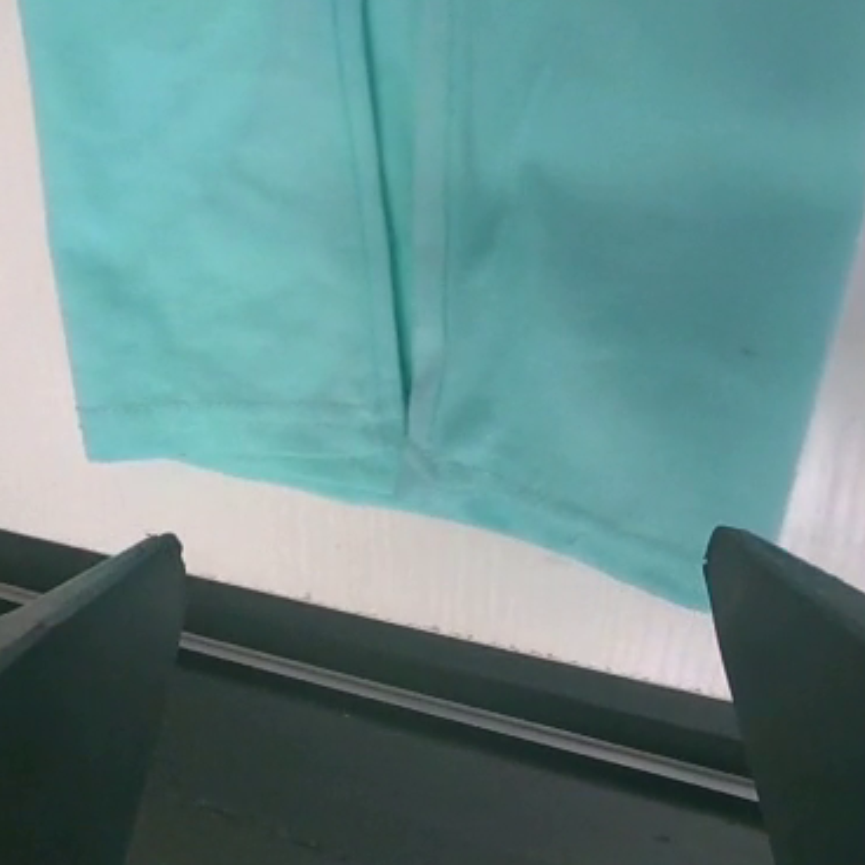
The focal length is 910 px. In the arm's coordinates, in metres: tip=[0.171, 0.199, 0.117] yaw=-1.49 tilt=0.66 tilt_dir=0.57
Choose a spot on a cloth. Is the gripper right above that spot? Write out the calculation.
Cloth: at (457, 177)
Going straight down, the gripper lands at: (596, 388)
Error right in the picture ≈ -0.041 m
Error up in the picture ≈ 0.056 m
Picture right, in the arm's axes = (cos(yaw), sin(yaw)) = (cos(-1.49), sin(-1.49)) = (0.081, -0.997)
Picture up, in the arm's axes = (-sin(yaw), cos(yaw)) = (0.997, 0.081)
Move = error right · picture right + error up · picture up = -0.041 · (0.081, -0.997) + 0.056 · (0.997, 0.081) = (0.053, 0.045) m
Goal = tip + move = (0.171, 0.199) + (0.053, 0.045) = (0.224, 0.244) m
Distance to move = √(0.053² + 0.045²) = 0.070 m
Lined up (within 0.02 m)? 0.070 ≥ 0.02, so no
